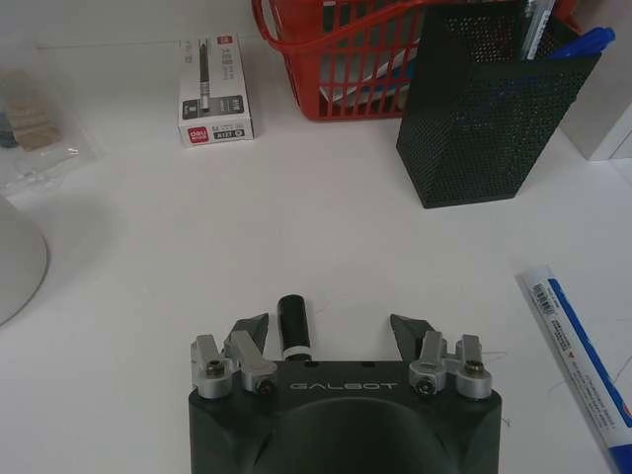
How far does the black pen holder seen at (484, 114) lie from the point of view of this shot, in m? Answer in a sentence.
The black pen holder seen at (484, 114) has a depth from the camera of 0.221 metres.

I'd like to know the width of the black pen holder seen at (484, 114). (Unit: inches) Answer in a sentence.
The span of the black pen holder seen at (484, 114) from edge to edge is 3.7 inches.

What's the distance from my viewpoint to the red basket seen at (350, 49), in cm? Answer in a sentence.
The camera sees the red basket seen at (350, 49) at a depth of 27.8 centimetres.

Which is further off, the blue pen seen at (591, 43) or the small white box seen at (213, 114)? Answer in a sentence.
Seen from the camera, of the blue pen seen at (591, 43) and the small white box seen at (213, 114) the further one is the small white box.

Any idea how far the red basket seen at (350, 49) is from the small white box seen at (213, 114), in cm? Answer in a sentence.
The distance from the red basket seen at (350, 49) to the small white box seen at (213, 114) is 11.4 centimetres.

